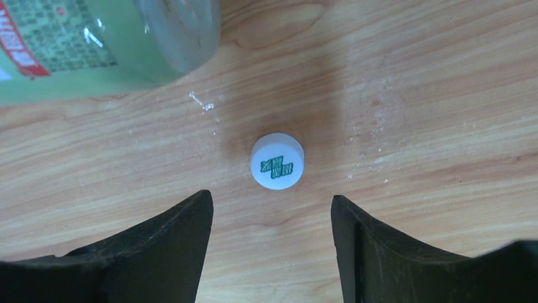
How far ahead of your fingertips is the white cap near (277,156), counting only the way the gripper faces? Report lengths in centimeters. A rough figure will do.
I'd say 2 centimeters.
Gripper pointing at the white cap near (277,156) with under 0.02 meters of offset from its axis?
Yes
